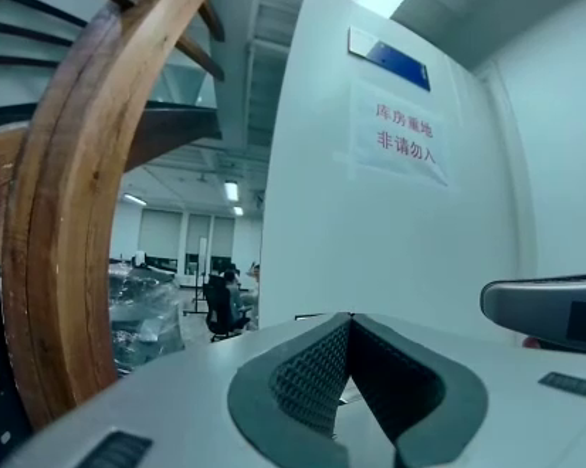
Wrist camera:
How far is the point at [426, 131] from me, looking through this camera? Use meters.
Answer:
around 0.428 m
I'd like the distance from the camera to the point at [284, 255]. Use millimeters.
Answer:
around 339 mm
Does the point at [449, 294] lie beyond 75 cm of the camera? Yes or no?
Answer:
no
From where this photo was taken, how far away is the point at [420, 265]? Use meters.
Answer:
around 0.396 m
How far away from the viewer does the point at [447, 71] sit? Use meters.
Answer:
around 0.481 m
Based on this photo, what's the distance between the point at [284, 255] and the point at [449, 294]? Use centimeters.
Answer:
around 39.4 cm
